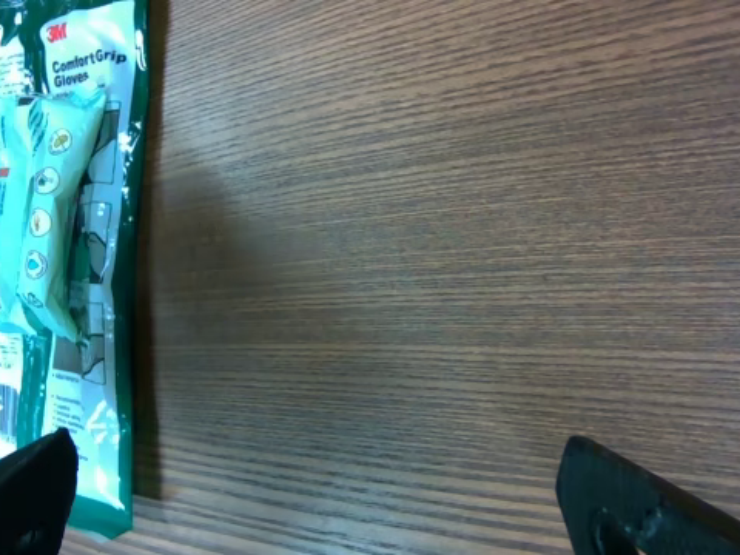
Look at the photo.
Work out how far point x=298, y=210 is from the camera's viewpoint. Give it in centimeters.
20.2

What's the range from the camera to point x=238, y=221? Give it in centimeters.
21.3

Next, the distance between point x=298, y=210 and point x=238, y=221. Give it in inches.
1.2

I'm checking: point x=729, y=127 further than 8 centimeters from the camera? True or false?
True.

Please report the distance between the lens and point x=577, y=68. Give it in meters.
0.164

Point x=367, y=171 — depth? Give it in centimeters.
19.1

